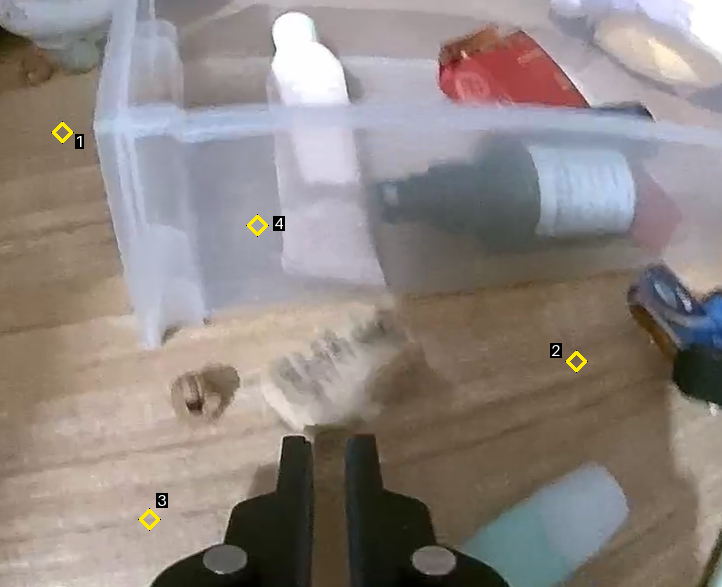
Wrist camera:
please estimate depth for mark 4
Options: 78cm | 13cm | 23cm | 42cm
13cm
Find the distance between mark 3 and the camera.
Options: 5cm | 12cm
12cm
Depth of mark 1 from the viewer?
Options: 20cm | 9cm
20cm
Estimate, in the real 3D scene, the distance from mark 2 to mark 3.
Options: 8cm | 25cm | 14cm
14cm
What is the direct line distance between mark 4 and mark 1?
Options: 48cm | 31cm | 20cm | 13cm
13cm
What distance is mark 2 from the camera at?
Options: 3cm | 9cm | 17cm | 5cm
17cm
